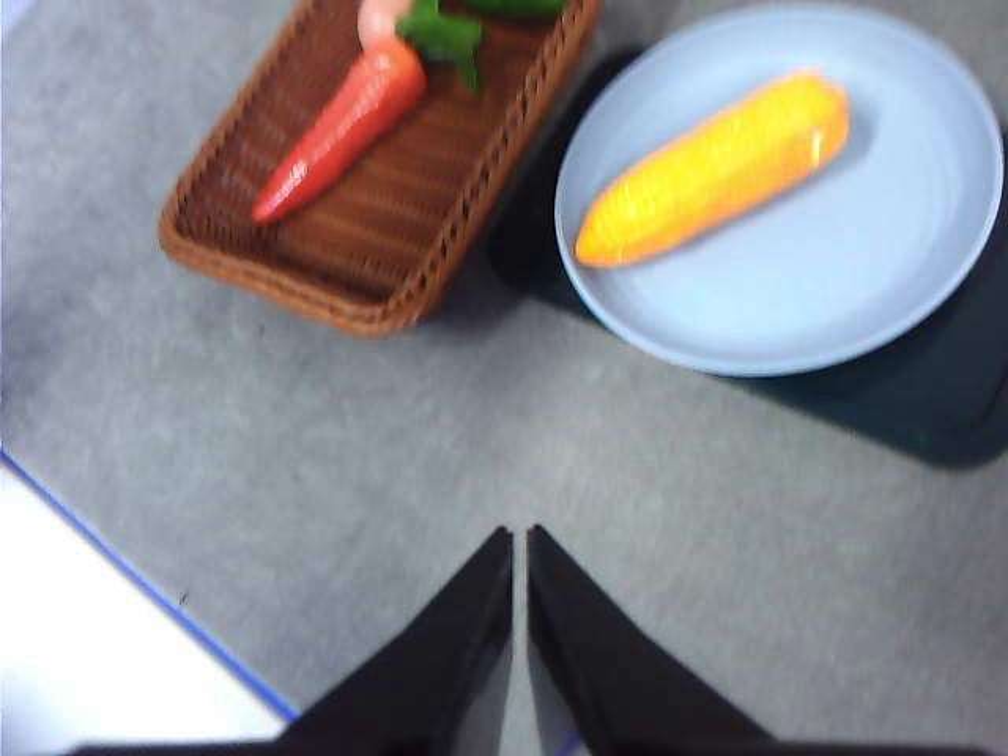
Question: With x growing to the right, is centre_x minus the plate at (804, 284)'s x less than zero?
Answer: yes

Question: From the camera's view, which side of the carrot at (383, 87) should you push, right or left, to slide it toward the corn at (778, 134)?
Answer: left

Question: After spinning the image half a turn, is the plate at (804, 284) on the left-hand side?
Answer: yes

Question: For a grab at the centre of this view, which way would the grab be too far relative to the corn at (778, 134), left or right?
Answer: left

